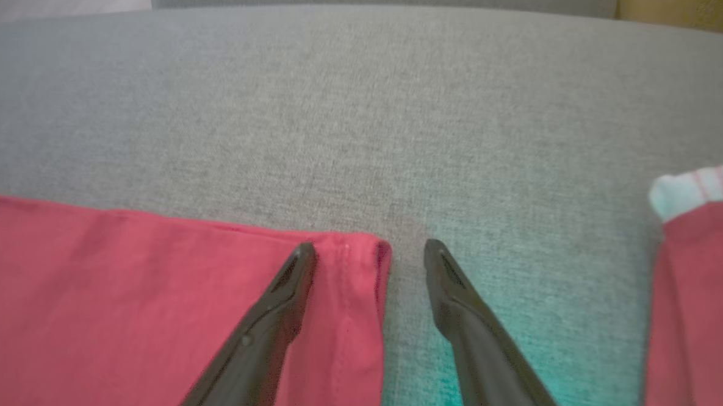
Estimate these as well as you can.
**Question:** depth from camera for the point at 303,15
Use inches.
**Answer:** 7.8in

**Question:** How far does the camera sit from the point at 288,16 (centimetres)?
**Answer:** 19.8cm

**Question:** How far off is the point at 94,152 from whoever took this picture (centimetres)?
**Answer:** 14.0cm

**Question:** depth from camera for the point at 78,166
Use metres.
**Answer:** 0.136m

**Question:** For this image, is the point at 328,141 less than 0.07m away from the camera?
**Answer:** no

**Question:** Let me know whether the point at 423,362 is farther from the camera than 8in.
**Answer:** no

